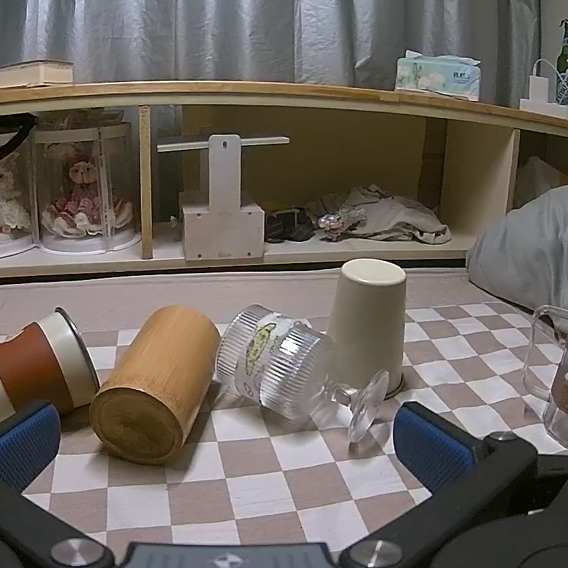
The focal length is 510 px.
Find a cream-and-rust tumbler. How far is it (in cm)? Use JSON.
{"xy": [25, 369], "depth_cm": 34.1}
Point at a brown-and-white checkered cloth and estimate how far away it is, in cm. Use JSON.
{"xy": [228, 478], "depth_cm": 32.7}
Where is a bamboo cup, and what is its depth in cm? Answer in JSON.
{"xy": [154, 383], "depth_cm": 32.1}
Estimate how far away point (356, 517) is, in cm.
29.0
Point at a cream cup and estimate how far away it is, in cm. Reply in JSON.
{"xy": [367, 322], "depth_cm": 38.9}
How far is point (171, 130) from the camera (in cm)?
99.5
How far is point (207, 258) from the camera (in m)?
0.807
